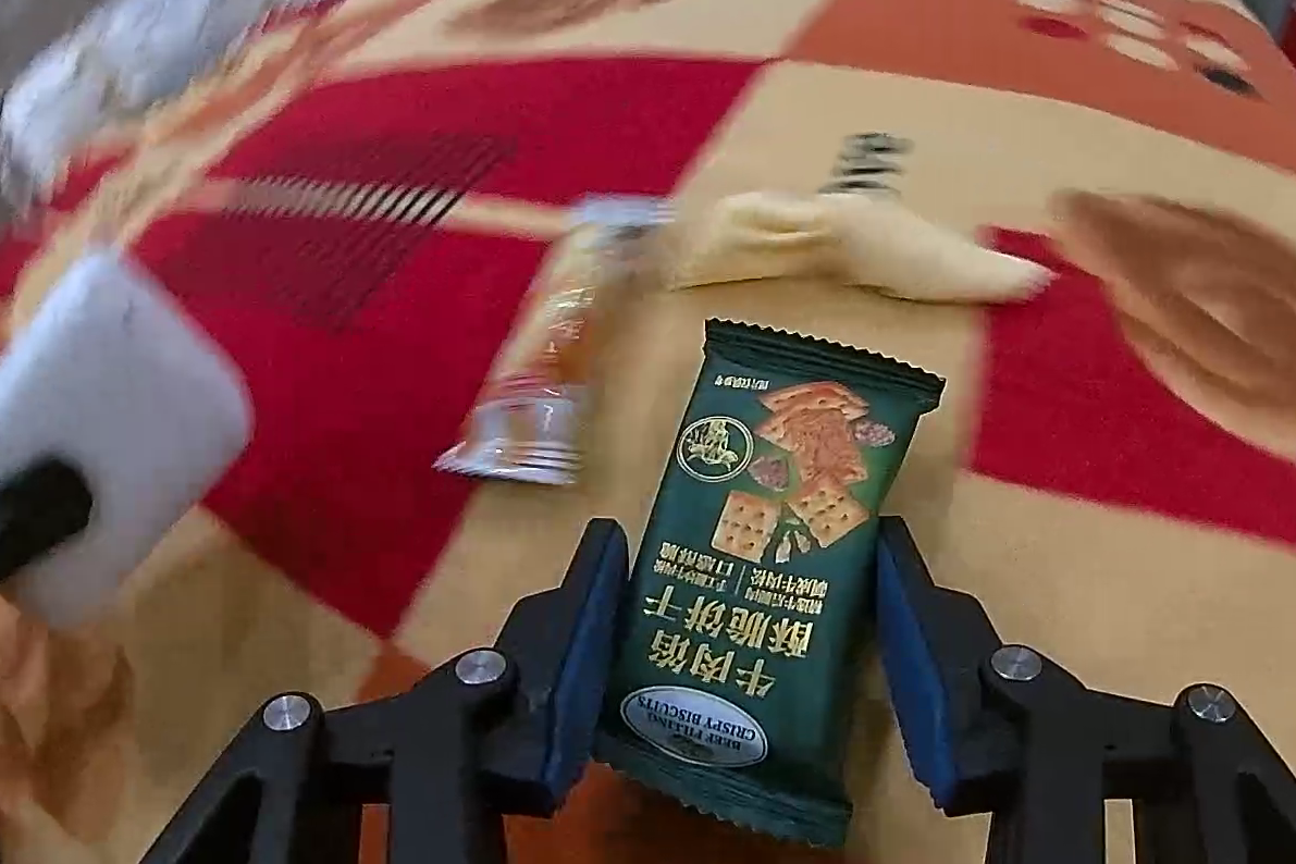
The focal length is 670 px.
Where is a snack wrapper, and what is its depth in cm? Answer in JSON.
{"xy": [729, 698], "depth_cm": 9.7}
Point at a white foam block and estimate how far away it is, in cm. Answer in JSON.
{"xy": [173, 403], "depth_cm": 10.4}
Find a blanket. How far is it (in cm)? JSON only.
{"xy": [1207, 457], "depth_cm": 13.2}
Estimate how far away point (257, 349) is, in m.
0.184
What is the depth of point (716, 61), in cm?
27.7
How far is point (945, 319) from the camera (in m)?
0.167
